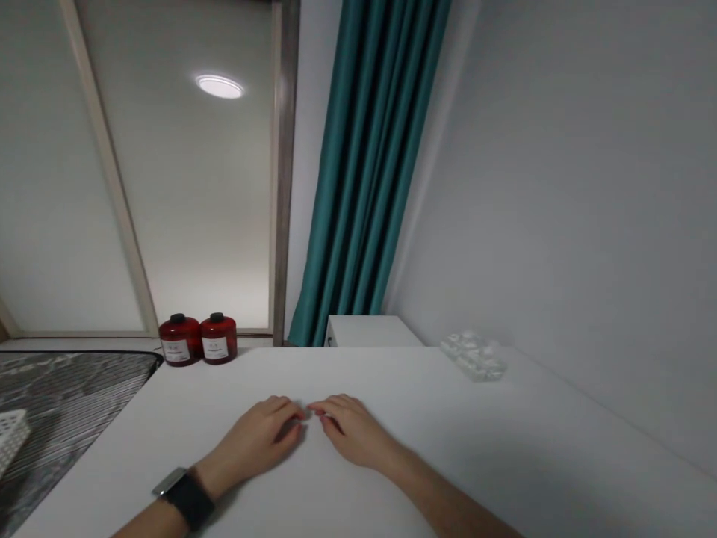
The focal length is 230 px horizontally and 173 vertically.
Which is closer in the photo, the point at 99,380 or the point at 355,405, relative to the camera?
the point at 355,405

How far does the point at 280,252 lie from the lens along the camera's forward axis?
4.137 ft

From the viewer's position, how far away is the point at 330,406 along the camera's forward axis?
1.221ft

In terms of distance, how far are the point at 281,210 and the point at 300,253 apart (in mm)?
387

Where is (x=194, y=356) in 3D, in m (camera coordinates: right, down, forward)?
(-0.365, 0.259, 0.470)

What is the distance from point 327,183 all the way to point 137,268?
1.339 meters

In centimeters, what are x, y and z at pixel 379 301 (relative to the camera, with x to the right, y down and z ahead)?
(11.4, 25.9, 141.1)

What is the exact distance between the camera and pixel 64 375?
0.579 m

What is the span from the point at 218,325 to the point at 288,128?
1.103 meters

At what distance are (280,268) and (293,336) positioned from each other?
608mm

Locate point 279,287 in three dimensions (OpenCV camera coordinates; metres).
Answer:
(-0.486, 0.151, 1.377)

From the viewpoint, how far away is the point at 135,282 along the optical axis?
1298mm

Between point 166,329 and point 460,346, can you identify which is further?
point 460,346

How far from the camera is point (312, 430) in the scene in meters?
0.372

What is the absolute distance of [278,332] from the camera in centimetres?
155.5

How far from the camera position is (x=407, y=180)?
42.98 inches

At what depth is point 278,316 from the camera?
1455 millimetres

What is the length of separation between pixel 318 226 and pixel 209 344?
83.5 cm

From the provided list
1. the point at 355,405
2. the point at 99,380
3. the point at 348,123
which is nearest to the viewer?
the point at 355,405

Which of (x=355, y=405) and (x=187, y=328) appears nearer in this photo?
(x=355, y=405)

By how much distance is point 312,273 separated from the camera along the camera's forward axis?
1.238m

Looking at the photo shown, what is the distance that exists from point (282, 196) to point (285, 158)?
0.211 m

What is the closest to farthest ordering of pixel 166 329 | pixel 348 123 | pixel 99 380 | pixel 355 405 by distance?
1. pixel 355 405
2. pixel 166 329
3. pixel 99 380
4. pixel 348 123
